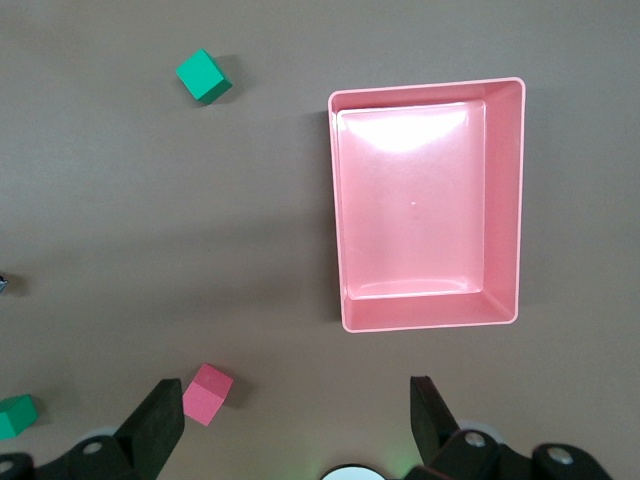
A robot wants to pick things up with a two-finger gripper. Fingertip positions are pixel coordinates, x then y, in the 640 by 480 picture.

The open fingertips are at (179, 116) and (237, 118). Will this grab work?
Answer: No

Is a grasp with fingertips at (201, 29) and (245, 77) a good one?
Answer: No

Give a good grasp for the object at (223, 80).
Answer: [[187, 94], [226, 63]]

